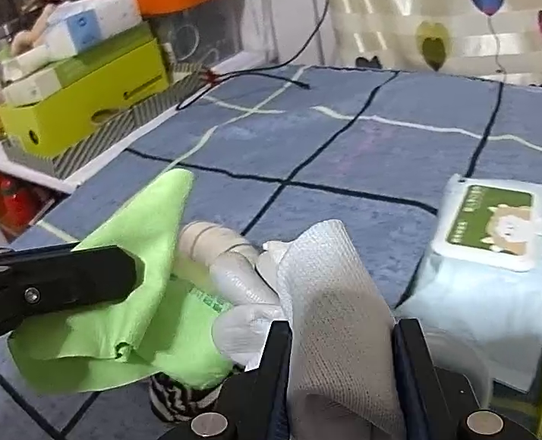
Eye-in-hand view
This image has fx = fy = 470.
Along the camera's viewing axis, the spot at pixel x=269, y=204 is 45 cm out.
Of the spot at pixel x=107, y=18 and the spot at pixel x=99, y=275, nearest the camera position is the spot at pixel x=99, y=275.
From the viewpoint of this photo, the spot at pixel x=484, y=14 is 54 cm away.
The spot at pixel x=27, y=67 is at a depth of 64 cm.
